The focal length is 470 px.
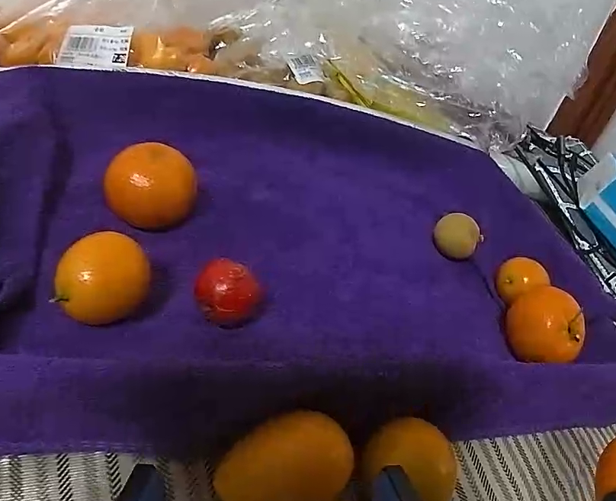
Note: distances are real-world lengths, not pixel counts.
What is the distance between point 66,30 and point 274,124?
7.02 inches

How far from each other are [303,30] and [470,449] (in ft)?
1.030

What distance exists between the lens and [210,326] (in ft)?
0.565

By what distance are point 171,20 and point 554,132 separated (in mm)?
593

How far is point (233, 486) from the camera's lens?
11.7cm

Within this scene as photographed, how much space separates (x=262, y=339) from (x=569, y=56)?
0.642 m

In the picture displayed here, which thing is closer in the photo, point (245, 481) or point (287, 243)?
point (245, 481)

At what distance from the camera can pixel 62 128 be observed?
0.745 ft

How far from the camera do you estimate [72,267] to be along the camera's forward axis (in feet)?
0.462

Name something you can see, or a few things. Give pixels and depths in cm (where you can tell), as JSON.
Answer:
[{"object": "long orange fruit", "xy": [281, 464], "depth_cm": 11.9}, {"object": "little green fruit", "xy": [457, 235], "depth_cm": 26.2}, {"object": "stem", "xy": [573, 331], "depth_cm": 20.5}, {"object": "tiny orange", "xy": [521, 278], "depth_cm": 24.4}, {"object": "round orange fruit", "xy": [413, 457]}, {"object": "purple towel", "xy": [315, 191], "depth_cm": 27.4}]

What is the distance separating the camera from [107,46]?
0.295 metres

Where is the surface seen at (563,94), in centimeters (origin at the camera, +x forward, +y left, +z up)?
(62.9, -39.5, 26.2)

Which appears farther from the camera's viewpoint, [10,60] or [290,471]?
[10,60]

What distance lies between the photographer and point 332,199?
0.273 meters

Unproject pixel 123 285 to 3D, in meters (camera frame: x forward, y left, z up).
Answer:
(0.147, 0.061, -0.010)

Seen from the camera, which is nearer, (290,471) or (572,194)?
(290,471)

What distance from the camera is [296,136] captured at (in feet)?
0.975

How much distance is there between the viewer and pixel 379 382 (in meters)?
0.141
